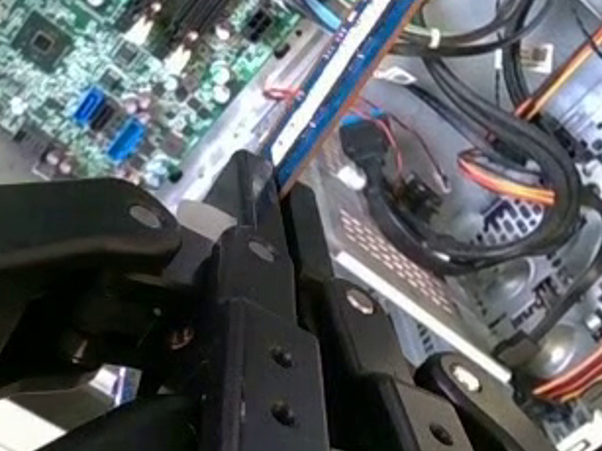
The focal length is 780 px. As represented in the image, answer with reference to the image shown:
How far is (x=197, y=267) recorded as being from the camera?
0.373ft

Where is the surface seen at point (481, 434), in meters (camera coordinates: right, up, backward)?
(0.025, -0.029, -0.109)

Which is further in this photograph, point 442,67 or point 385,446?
point 442,67

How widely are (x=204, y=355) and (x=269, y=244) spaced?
0.035 metres

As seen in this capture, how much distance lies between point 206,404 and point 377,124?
27.8 centimetres

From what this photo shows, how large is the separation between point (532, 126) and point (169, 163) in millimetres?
168

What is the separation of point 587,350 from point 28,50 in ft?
0.885

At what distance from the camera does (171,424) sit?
83mm

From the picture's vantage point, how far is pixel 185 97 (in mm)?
367

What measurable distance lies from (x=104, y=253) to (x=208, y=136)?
288mm

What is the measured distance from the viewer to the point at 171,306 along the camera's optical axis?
0.108 meters

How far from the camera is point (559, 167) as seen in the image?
1.032ft

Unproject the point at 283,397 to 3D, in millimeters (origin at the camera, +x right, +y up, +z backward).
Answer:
(-2, -19, -87)

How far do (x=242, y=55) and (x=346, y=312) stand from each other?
0.259 metres

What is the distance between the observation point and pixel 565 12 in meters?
0.363

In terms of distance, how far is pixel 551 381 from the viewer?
0.296 meters

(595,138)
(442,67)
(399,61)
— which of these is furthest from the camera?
(595,138)

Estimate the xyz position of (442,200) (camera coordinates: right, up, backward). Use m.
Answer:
(0.066, 0.012, -0.379)

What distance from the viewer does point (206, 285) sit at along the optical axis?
0.359 ft

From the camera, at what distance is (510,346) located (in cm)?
29.5

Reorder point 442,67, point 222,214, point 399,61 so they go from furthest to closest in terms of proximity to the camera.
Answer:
point 399,61, point 442,67, point 222,214

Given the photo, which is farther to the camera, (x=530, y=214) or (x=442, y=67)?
(x=530, y=214)

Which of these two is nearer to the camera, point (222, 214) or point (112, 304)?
point (112, 304)
